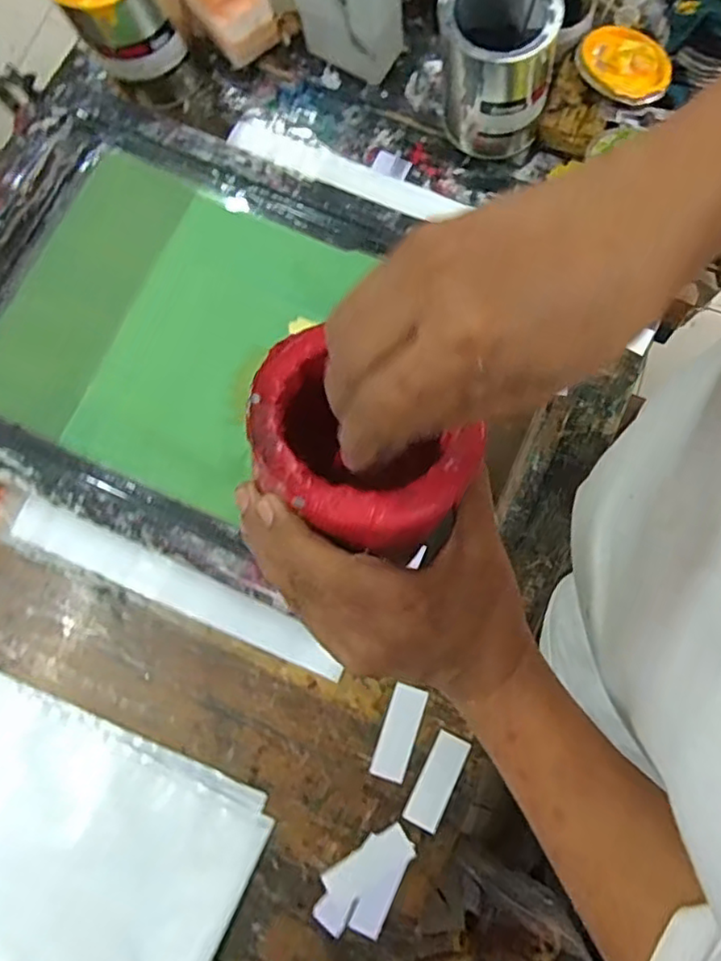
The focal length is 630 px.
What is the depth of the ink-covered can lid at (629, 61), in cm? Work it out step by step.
Edges: (575, 64), (672, 65)
Real span ~ 10.4 cm
Span in pixels = sqrt((672 - 575)**2 + (65 - 64)**2) = 97 px
Distance from the camera = focal length * real span / span in pixels = 630 * 10.4 / 97 = 67.5 cm
